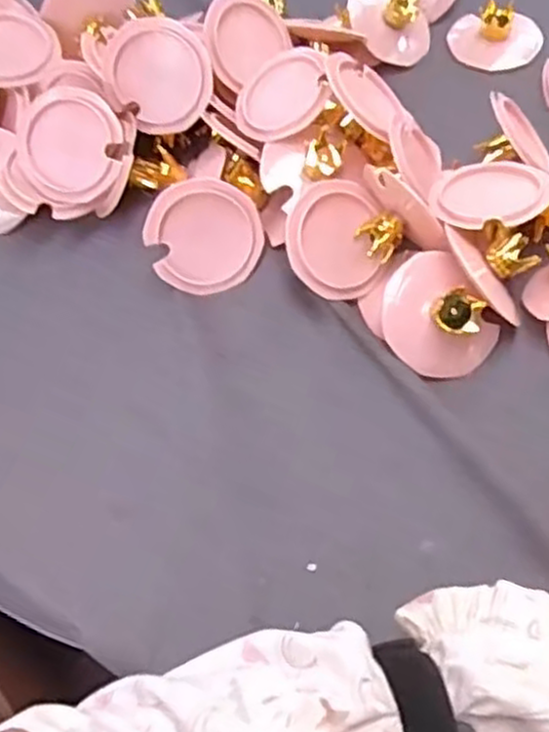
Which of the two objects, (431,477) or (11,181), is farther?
(11,181)

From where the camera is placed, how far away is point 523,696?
27.8cm

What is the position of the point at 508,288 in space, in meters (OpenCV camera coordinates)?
(0.147, -0.048, 0.458)

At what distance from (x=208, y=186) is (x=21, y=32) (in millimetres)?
214

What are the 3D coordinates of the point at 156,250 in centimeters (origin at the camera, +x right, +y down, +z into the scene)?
(-8.0, -7.9, 51.4)

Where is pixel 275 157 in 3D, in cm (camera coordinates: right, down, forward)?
(0.1, -14.1, 49.8)

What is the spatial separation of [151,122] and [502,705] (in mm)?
425

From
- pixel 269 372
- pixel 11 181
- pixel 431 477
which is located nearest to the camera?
pixel 431 477

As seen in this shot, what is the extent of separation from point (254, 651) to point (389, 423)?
0.157 metres

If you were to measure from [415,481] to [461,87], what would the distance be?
342 mm

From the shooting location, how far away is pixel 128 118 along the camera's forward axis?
0.524 meters

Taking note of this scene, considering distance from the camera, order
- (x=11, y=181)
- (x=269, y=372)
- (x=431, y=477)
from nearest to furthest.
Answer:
(x=431, y=477), (x=269, y=372), (x=11, y=181)

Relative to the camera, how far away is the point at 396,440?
1.424 ft

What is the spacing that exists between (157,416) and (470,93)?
35.5 cm

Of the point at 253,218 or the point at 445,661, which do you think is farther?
the point at 253,218

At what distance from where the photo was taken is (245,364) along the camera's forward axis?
47.8 centimetres

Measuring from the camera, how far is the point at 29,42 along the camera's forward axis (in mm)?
565

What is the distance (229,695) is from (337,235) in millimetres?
282

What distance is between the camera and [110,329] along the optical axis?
21.50 inches

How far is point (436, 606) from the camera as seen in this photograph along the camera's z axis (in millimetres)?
340

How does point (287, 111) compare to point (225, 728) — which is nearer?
point (225, 728)

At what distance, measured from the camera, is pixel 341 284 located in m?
0.481

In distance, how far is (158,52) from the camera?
20.32 inches
